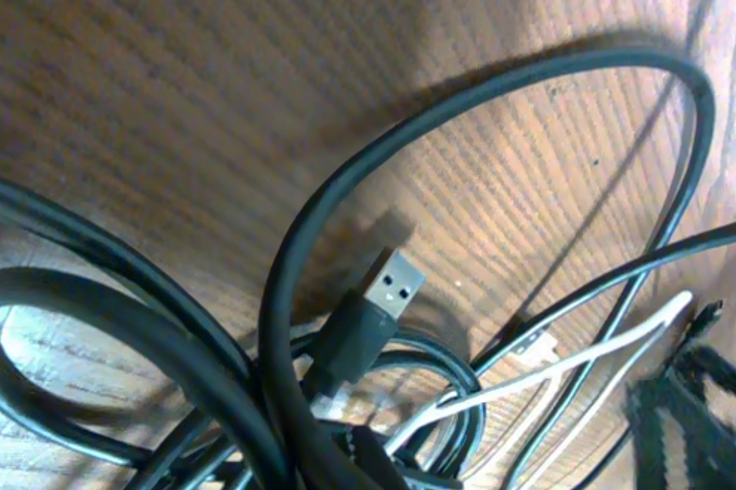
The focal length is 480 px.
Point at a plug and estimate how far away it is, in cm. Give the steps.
Location: (359, 331)
Edges: (335, 309), (384, 347)
Size in the image = sqrt((384 - 335)^2 + (347 - 309)^2) = 62 px
Real size: about 1.5 cm
Depth = focal length * real size / size in the image = 480 * 1.5 / 62 = 11.6 cm
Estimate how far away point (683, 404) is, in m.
0.192
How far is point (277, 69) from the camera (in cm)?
7.6
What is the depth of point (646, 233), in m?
0.184
